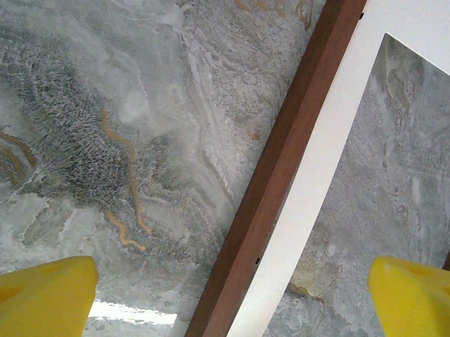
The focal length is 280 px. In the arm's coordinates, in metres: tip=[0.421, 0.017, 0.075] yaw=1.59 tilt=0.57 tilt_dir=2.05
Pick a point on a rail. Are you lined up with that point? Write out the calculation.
Rail: pixel (281, 176)
Going straight down, the gripper lands at: (176, 216)
Offset right in the picture: about 0.056 m
Offset up in the picture: about 0.018 m
Picture right, in the arm's axes = (cos(yaw), sin(yaw)) = (cos(1.59), sin(1.59)) = (-0.019, 1.000)
Picture up, in the arm's axes = (-sin(yaw), cos(yaw)) = (-1.000, -0.019)
Move = offset right * picture right + offset up * picture up = 0.056 * (-0.019, 1.000) + 0.018 * (-1.000, -0.019) = (-0.019, 0.056) m
Goal = tip + move = (0.421, 0.017) + (-0.019, 0.056) = (0.402, 0.073) m
Length of the move = sqrt((-0.019)^2 + 0.056^2) = 0.059 m
Lined up (within 0.02 m)? 0.059 >= 0.02, so no
